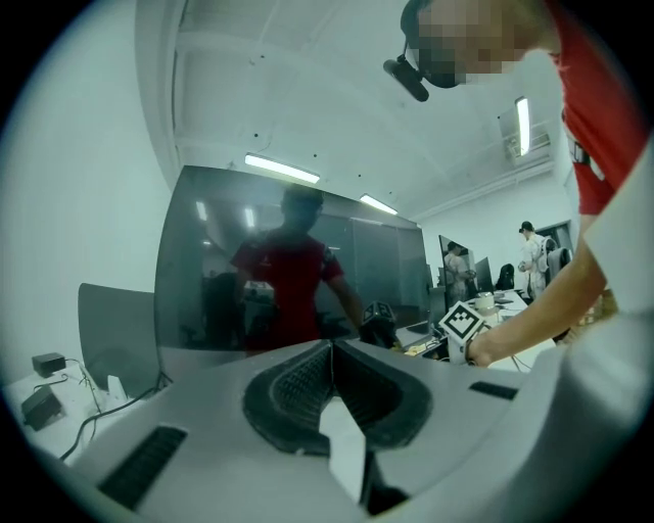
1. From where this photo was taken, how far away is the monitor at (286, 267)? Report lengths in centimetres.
26.2 cm
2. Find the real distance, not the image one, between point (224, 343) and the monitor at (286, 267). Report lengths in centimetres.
16.9 cm
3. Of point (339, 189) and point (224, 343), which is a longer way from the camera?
point (339, 189)
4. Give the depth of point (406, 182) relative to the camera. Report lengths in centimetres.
323.2 cm
